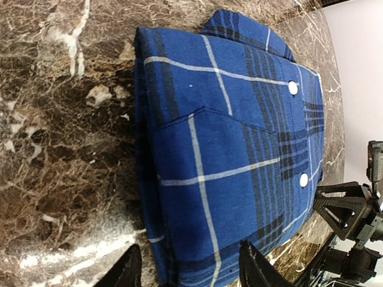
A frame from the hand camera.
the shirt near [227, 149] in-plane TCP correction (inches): 0.9 to the right, then 1.4 up
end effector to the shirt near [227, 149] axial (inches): 1.8
